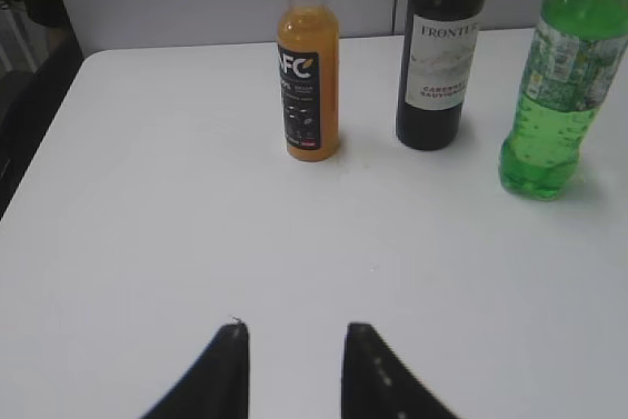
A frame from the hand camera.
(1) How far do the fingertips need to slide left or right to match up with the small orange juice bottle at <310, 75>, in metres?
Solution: From here, 0.017 metres right.
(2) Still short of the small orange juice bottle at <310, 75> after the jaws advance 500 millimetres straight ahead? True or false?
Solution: false
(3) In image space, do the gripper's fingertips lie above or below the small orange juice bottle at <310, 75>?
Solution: The gripper's fingertips appear below the small orange juice bottle at <310, 75> in the photo.
